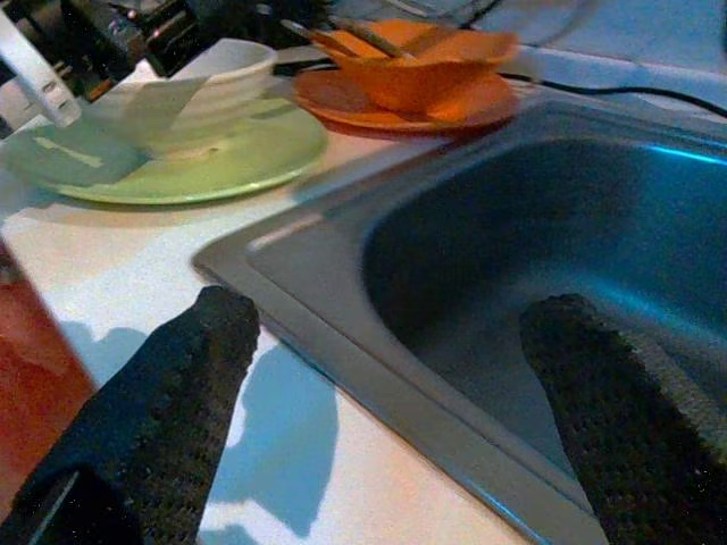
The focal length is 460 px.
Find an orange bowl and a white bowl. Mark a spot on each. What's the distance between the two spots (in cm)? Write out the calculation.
Orange bowl: at (392, 80), depth ≈ 38.8 cm
White bowl: at (175, 118), depth ≈ 29.2 cm
Gap in the image plane ≈ 15.9 cm
Depth gap = 38.8 − 29.2 = 9.6 cm
Distance = √(gap in the image plane² + depth gap²) = √(15.9² + 9.6²) = 18.6 cm
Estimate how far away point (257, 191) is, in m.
0.299
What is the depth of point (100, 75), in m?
0.216
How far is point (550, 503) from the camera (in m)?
0.136
